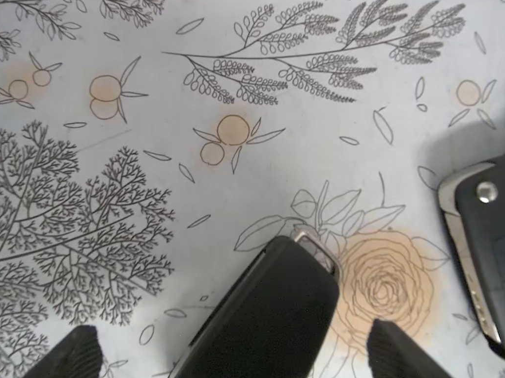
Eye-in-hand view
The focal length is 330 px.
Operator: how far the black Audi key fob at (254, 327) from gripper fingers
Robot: Roughly 0.008 m
